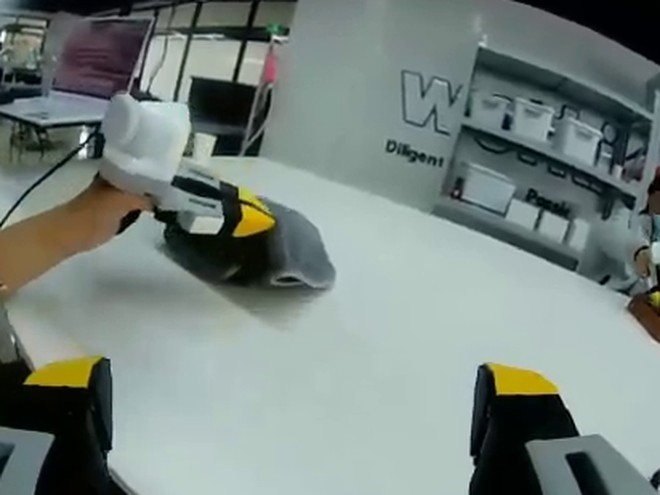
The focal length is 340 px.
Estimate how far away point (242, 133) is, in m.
3.060
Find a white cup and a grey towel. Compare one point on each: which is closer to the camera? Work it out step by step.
White cup: at (202, 140), depth: about 100.8 cm
Grey towel: at (287, 257), depth: about 38.0 cm
Comparison: 38.0 < 100.8
Closer to the camera: grey towel
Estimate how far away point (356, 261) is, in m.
0.558
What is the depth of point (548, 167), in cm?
206.7
